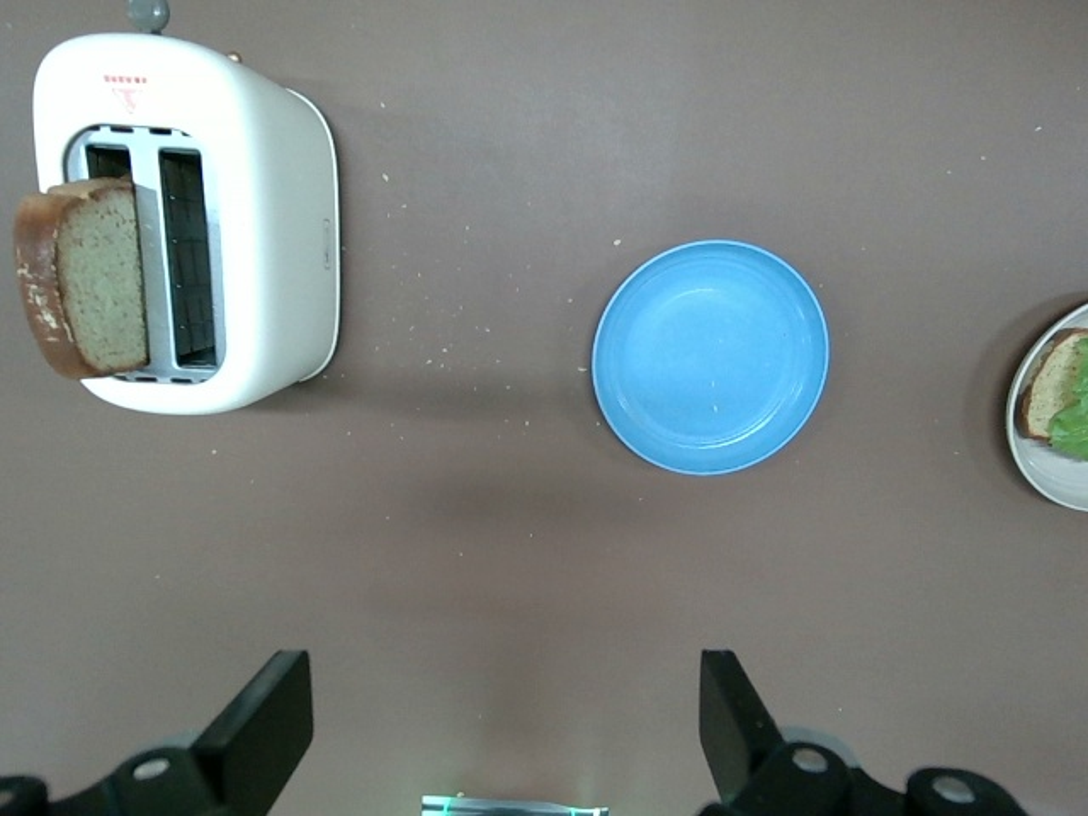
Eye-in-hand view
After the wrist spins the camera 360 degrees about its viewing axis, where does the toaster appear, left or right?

Left.

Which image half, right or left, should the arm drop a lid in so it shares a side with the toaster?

Left.

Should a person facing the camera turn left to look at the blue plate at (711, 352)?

Yes.

